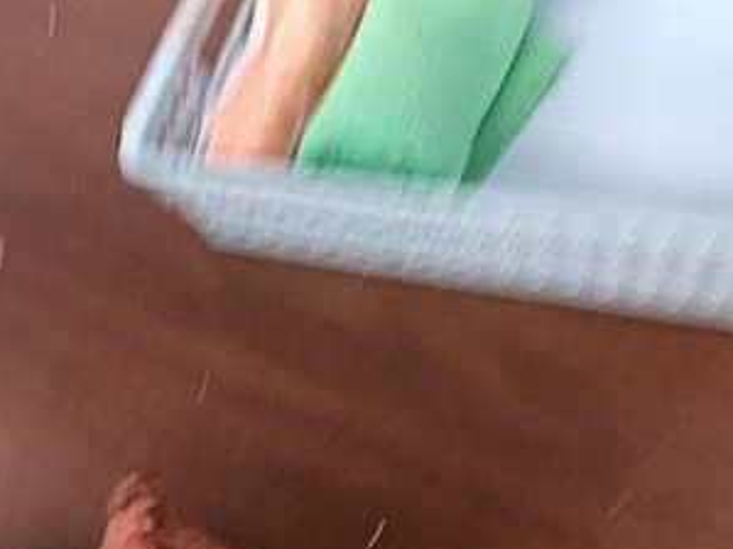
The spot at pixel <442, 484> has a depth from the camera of 13.3 inches.
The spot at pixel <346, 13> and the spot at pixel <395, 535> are 9.3 inches apart.
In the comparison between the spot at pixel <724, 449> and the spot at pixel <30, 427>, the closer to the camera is the spot at pixel <724, 449>.
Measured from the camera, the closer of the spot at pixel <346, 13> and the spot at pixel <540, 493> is the spot at pixel <540, 493>.
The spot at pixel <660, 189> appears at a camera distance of 14.5 inches.
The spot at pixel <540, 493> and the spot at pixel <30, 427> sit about 9.7 inches from each other.
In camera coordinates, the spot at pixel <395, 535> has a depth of 13.0 inches.
